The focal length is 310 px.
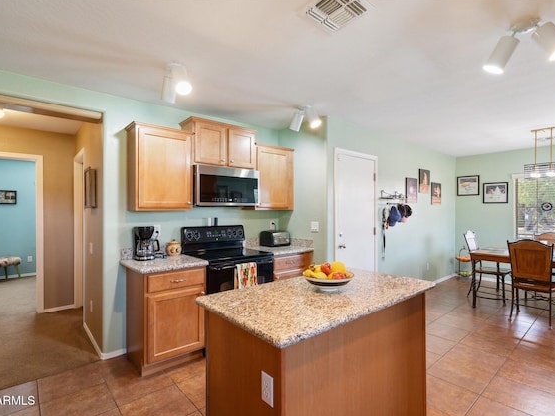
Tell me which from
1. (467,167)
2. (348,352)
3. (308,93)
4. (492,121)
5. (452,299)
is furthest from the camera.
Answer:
(467,167)

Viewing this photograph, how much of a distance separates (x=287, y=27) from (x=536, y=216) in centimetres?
570

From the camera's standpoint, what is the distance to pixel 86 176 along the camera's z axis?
137 inches

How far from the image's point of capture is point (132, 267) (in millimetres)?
2617

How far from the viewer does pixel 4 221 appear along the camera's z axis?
6130 millimetres

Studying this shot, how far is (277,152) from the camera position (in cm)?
374

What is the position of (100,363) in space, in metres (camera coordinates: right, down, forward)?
(-1.59, 1.40, 2.77)

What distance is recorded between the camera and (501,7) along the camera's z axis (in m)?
1.61

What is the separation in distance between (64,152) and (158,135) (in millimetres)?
2417

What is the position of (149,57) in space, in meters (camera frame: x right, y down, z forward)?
(-0.90, -1.06, 2.17)

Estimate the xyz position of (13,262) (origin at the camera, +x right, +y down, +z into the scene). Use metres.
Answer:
(-5.00, 1.03, 5.88)

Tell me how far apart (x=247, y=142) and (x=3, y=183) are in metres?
5.79

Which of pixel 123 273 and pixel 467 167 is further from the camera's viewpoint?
pixel 467 167

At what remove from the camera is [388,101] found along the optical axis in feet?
9.97

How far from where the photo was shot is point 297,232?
3870mm

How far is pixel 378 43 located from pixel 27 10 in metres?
2.03

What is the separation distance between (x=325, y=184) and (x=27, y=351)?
3.43 m

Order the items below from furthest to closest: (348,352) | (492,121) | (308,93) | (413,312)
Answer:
(492,121) > (308,93) > (413,312) > (348,352)

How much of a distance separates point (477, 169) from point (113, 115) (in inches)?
244

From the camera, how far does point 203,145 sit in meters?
3.09

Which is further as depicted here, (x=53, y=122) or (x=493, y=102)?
(x=53, y=122)

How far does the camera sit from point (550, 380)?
2.40 m
